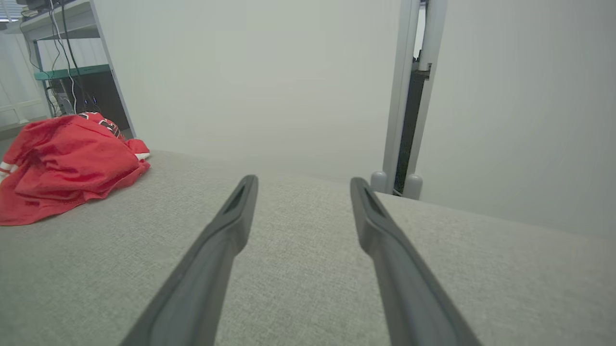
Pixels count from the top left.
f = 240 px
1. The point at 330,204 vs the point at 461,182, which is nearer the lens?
the point at 330,204
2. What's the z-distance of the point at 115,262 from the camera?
0.207 m
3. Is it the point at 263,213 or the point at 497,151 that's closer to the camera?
the point at 263,213
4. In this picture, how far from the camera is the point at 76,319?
0.160 m
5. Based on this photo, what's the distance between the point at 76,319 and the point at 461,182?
0.669 m
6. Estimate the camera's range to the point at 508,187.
0.513 m
